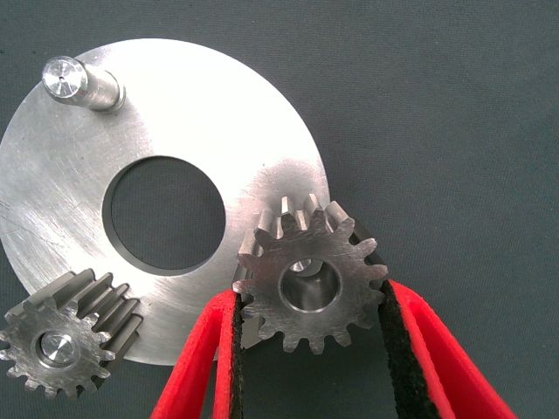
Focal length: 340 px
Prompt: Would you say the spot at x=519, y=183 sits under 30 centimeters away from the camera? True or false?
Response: true

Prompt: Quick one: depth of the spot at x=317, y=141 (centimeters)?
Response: ~13.8 centimeters

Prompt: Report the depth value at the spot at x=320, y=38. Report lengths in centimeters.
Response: ~13.0 centimeters

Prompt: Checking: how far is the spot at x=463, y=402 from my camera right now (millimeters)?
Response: ~65 millimeters

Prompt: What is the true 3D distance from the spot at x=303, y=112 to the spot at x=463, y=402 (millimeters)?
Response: ~109 millimeters

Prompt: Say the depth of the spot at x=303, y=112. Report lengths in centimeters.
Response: ~13.6 centimeters

